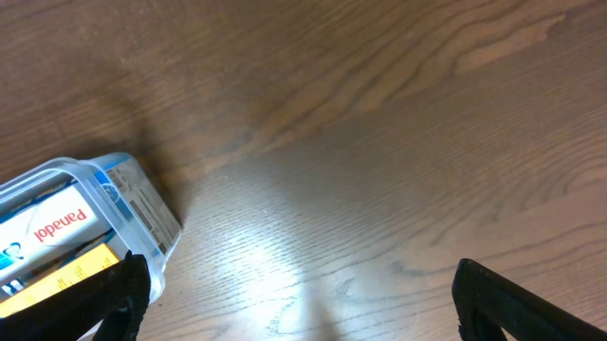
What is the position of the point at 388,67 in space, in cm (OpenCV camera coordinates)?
(8.9, -10.3, 31.1)

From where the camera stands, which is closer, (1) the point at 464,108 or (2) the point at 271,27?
(2) the point at 271,27

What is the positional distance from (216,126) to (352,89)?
0.471ft

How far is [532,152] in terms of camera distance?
0.343m

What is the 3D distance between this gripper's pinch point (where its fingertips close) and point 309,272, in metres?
0.280

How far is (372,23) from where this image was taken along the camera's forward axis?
0.300m

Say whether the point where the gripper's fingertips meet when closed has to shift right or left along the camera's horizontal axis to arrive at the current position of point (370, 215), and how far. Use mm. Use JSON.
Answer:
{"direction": "right", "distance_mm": 79}

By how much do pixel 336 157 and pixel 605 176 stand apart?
0.319 metres

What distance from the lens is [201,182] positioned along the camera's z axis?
12.89 inches

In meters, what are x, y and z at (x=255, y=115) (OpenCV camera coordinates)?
(-0.046, -0.055, 0.314)

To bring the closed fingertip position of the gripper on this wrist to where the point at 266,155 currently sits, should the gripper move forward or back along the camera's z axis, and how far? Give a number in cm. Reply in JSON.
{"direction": "forward", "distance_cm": 23.0}

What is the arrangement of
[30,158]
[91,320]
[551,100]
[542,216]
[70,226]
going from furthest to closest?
[542,216]
[551,100]
[30,158]
[70,226]
[91,320]

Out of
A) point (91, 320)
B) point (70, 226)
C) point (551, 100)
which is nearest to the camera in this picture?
point (91, 320)

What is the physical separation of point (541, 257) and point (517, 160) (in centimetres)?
13.4

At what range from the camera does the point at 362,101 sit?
0.318 meters

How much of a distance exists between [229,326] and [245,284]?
0.061m

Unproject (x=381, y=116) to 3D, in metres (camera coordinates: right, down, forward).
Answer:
(0.085, -0.055, 0.323)

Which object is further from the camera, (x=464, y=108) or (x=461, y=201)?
(x=461, y=201)

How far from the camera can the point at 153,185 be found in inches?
12.74

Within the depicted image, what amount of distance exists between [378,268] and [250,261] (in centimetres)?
15.1

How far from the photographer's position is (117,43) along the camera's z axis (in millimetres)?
290

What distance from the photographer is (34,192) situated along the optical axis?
0.891ft

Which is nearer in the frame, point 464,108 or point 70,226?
point 70,226

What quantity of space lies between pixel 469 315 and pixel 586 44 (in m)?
0.381

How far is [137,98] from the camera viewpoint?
0.303 m

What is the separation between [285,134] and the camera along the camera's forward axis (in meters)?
0.321

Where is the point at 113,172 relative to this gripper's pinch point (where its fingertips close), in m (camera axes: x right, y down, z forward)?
(-0.159, -0.032, 0.165)
